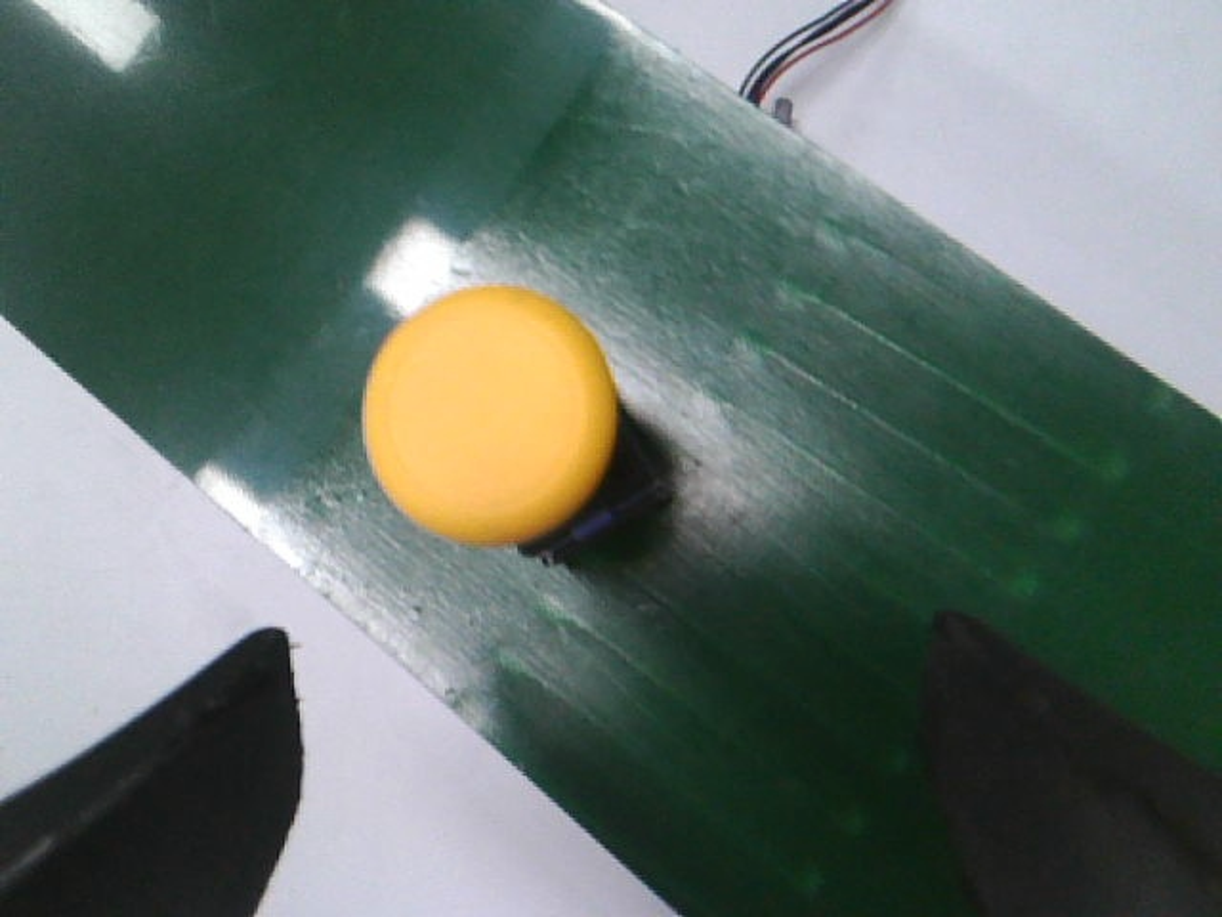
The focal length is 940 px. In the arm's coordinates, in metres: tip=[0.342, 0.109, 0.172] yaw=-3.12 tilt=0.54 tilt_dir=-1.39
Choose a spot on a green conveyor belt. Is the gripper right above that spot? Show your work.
Green conveyor belt: pixel (902, 440)
Where the gripper would land: (667, 655)
Error right in the picture ≈ 0.052 m
Error up in the picture ≈ 0.045 m
Picture right, in the arm's axes = (cos(yaw), sin(yaw)) = (cos(-3.12), sin(-3.12)) = (-1.000, -0.022)
Picture up, in the arm's axes = (-sin(yaw), cos(yaw)) = (0.022, -1.000)
Move = error right × picture right + error up × picture up = 0.052 × (-1.000, -0.022) + 0.045 × (0.022, -1.000) = (-0.051, -0.046) m
New position = tip + move = (0.342, 0.109) + (-0.051, -0.046) = (0.291, 0.063) m
Distance to move = √((-0.051)² + (-0.046)²) = 0.069 m
Lined up (within 0.02 m)? 0.069 ≥ 0.02, so no
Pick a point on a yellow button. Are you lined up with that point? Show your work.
Yellow button: pixel (489, 392)
Where the gripper would land: (667, 655)
Error right in the picture ≈ -0.019 m
Error up in the picture ≈ 0.039 m
Picture right, in the arm's axes = (cos(yaw), sin(yaw)) = (cos(-3.12), sin(-3.12)) = (-1.000, -0.022)
Picture up, in the arm's axes = (-sin(yaw), cos(yaw)) = (0.022, -1.000)
Move = error right × picture right + error up × picture up = -0.019 × (-1.000, -0.022) + 0.039 × (0.022, -1.000) = (0.020, -0.039) m
New position = tip + move = (0.342, 0.109) + (0.020, -0.039) = (0.362, 0.070) m
Distance to move = √(0.020² + (-0.039)²) = 0.044 m
Lined up (within 0.02 m)? 0.044 ≥ 0.02, so no
